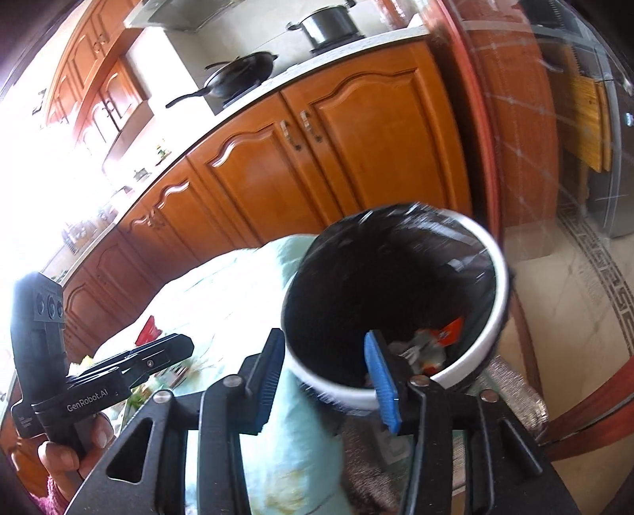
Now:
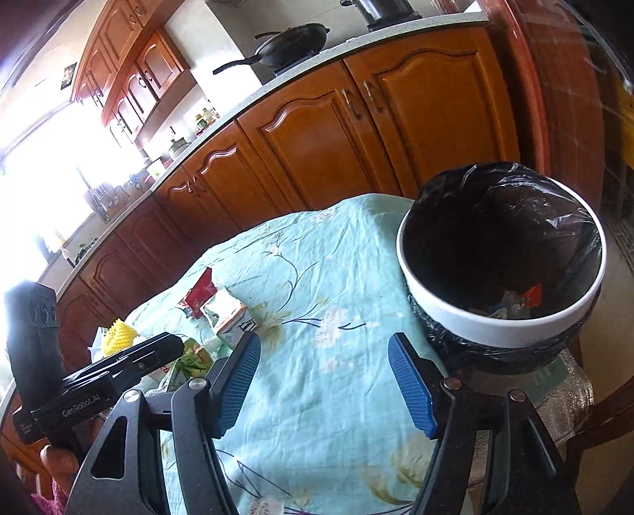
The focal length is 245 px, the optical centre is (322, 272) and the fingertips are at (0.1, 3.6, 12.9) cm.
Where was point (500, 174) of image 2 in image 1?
[398, 216]
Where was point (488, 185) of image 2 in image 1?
[388, 228]
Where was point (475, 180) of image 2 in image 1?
[373, 225]
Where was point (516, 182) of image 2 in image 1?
[416, 224]
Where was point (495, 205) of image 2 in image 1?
[399, 246]
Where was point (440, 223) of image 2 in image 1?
[336, 272]
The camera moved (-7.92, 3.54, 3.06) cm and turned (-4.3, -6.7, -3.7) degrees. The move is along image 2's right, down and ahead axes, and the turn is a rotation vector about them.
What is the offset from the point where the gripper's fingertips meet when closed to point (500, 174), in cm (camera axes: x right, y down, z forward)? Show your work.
Match in image 1: (398, 216)
Lens distortion: too large to triangulate
Estimated depth ≈ 19.8 cm
Right of the camera ≈ 19.4 cm
Down from the camera ≈ -10.7 cm
From the fingertips = (right, down, depth) − fingertips = (19.4, -10.7, 19.8) − (0.1, 3.6, 12.9) = (19.3, -14.3, 6.9) cm
Between the fingers? no
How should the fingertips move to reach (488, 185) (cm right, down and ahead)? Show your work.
Match in image 1: (388, 228)
Lens distortion: too large to triangulate
Estimated depth ≈ 21.5 cm
Right of the camera ≈ 18.7 cm
Down from the camera ≈ -9.8 cm
From the fingertips = (right, down, depth) − fingertips = (18.7, -9.8, 21.5) − (0.1, 3.6, 12.9) = (18.6, -13.4, 8.6) cm
Between the fingers? no
